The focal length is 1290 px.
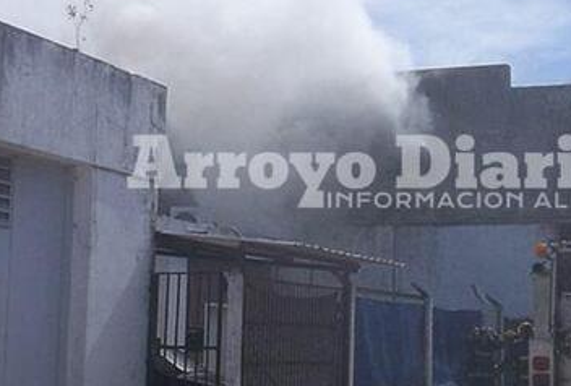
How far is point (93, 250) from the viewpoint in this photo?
1377 centimetres

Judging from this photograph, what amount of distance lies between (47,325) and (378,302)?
6180mm

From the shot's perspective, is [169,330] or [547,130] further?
[547,130]

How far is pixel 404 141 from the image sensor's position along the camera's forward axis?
28.8m

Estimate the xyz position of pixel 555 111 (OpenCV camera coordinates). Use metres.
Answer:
(5.94, -1.80, 27.94)

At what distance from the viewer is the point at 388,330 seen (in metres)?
18.8

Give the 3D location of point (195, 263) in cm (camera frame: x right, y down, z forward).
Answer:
(-111, 87, 1608)

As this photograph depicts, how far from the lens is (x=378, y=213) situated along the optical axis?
28374mm

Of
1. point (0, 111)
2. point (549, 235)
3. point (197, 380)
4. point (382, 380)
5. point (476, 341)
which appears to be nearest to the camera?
point (0, 111)

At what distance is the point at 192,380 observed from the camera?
48.2 feet

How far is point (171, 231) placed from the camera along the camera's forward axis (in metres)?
16.9

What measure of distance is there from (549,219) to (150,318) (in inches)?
556

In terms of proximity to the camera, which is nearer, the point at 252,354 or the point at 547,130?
the point at 252,354

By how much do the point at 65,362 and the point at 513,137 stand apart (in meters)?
16.7

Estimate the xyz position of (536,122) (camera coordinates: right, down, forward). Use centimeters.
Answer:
(553, -156, 2805)

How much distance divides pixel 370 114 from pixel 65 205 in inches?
596

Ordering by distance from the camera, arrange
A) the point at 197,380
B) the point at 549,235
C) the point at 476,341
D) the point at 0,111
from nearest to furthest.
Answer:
1. the point at 0,111
2. the point at 197,380
3. the point at 476,341
4. the point at 549,235

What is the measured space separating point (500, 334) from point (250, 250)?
8.77m

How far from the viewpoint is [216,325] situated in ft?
48.9

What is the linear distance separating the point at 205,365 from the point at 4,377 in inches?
106

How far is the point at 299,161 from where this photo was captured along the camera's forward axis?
2795cm

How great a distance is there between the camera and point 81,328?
44.6ft

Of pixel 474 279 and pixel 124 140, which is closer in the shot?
pixel 124 140
